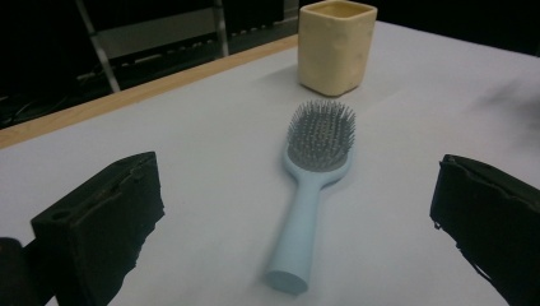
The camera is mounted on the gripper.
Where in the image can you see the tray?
I can't tell, because I don't see any tray.

What's the distance from my viewpoint to the spot at (166, 26)?
roughly 167.8 centimetres

For this image, determine the depth of the spot at (436, 167).
roughly 29.4 centimetres

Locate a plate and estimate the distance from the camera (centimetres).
I can't find the plate in this picture.

